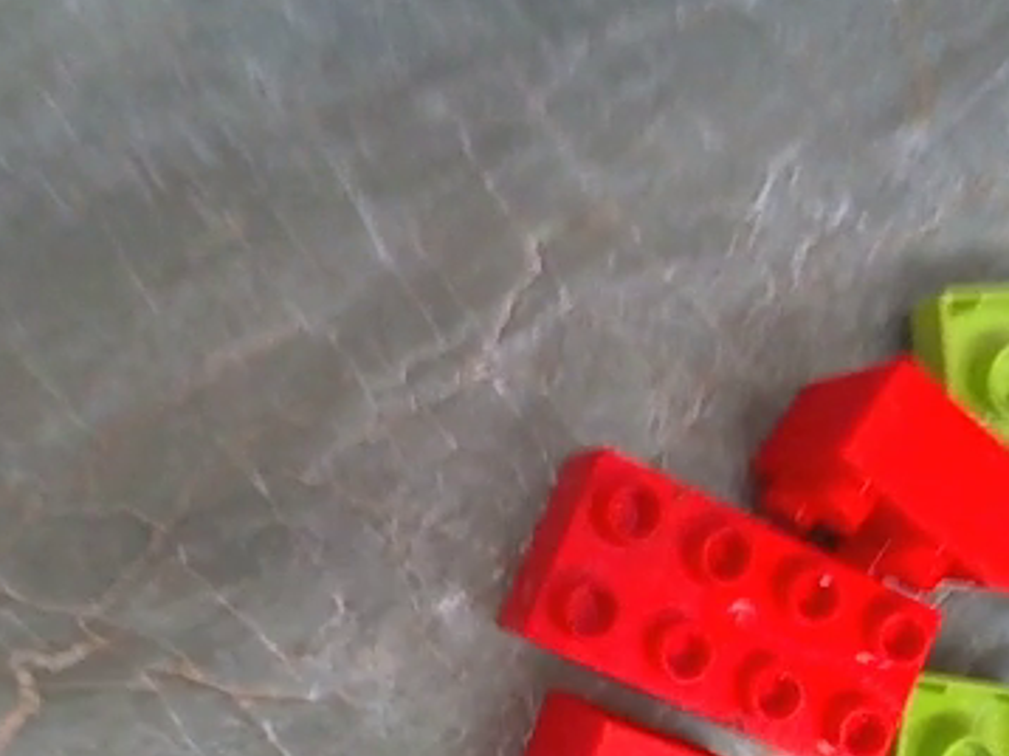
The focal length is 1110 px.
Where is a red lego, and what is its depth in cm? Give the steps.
Location: (649, 585)
Edge pixels: (538, 531), (909, 695)
Apparent span = √((909 - 538)² + (695 - 531)²) = 406 px
Physical span ≈ 6.6 cm
Depth = focal length × physical span / apparent span = 1110 × 6.6 / 406 = 18.0 cm
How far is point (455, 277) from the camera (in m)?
0.184
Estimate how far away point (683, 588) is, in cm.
17.0
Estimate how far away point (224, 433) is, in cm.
17.7
